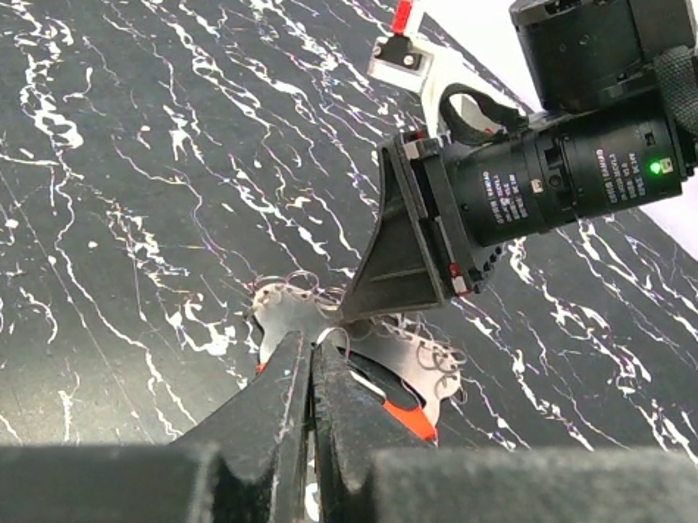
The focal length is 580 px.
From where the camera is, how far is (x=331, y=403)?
0.097 meters

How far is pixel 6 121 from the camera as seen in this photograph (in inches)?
15.41

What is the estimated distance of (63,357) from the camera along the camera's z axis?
30.3cm

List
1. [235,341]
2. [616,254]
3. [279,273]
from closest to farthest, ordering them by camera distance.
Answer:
[235,341], [279,273], [616,254]

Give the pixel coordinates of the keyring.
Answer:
(394, 365)

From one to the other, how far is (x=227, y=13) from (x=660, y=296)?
51.4 cm

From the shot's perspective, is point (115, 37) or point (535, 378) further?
point (115, 37)

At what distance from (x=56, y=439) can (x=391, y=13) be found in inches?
25.59

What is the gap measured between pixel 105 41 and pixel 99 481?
0.539 meters

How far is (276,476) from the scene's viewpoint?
58mm

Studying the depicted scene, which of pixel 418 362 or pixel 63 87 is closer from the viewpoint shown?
pixel 418 362

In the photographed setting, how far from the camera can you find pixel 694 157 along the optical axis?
0.903ft

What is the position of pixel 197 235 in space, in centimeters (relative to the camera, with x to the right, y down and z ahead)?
(-10.4, -1.8, 39.3)

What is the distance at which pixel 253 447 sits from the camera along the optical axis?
7.7 cm

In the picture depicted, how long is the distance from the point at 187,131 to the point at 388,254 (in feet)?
0.689

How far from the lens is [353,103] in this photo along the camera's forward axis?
1.887ft

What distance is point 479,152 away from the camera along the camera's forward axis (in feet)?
1.058

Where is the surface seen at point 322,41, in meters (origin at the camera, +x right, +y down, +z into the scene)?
(-0.029, -0.239, 0.632)
